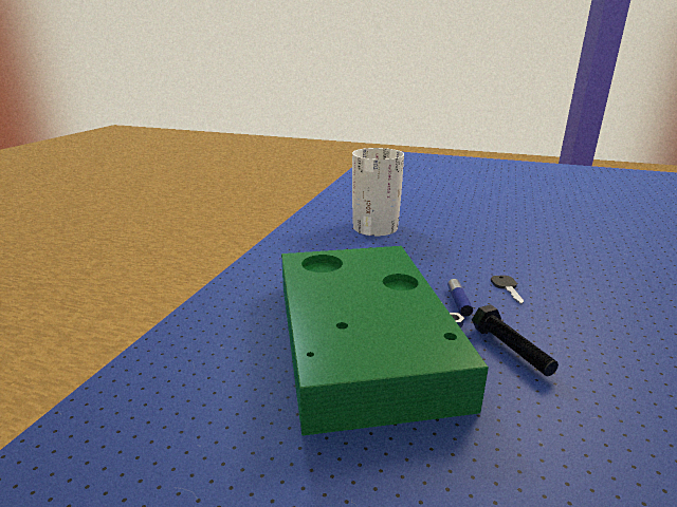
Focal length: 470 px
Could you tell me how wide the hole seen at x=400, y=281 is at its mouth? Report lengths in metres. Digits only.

0.026

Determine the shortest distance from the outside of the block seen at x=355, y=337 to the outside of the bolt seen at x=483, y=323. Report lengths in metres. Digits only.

0.029

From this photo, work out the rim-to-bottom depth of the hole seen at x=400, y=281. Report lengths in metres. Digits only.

0.007

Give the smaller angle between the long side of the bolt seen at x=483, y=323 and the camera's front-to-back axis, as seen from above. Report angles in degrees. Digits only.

23

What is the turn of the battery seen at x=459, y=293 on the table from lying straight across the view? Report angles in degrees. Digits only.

90

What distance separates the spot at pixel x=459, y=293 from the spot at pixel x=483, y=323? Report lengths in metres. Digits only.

0.044

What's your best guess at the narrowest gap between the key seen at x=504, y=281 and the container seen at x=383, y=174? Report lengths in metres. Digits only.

0.132

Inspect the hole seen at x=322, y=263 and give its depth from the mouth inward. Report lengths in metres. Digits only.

0.008

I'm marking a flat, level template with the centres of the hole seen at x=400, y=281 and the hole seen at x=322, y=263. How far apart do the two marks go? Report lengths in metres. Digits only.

0.066

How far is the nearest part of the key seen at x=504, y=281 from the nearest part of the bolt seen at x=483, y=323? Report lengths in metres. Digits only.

0.042

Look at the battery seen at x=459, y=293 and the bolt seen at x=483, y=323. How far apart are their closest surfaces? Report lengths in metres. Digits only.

0.013

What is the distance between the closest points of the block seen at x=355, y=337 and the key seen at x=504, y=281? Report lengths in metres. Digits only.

0.079

